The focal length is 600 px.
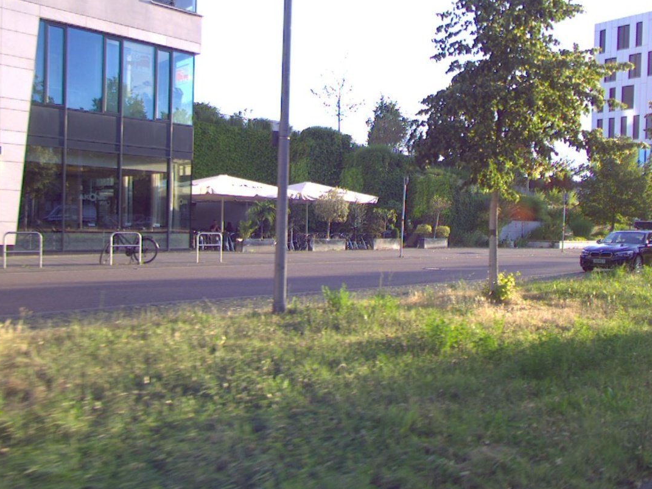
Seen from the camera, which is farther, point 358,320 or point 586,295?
point 586,295

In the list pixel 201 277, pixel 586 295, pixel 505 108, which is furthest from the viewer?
pixel 201 277

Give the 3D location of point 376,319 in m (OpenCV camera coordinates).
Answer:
(0.63, 0.90, 7.67)

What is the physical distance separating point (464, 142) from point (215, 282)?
619 cm

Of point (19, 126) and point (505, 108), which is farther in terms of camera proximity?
point (19, 126)

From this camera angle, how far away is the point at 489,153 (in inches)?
371

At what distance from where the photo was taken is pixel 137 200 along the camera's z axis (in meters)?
23.9

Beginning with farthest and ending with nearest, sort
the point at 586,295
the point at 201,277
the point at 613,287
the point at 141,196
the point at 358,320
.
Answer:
the point at 141,196 > the point at 201,277 > the point at 613,287 > the point at 586,295 > the point at 358,320

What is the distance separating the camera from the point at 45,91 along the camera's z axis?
697 inches

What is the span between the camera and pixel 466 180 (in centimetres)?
1027

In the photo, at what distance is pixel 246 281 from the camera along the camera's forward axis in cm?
1374

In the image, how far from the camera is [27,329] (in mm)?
7196

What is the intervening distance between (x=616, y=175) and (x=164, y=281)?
136 ft

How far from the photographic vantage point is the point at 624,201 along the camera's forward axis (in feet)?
148

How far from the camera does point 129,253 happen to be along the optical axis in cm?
1648

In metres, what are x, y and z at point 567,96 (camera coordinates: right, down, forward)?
(3.31, -1.96, 8.50)

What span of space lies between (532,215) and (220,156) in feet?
69.4

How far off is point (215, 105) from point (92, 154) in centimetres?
1988

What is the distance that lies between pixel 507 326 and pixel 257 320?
3236 millimetres

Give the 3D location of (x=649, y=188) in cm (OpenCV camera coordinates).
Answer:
(2312, -389, 4492)

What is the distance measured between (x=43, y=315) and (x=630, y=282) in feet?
39.3

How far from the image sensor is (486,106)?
9362 mm
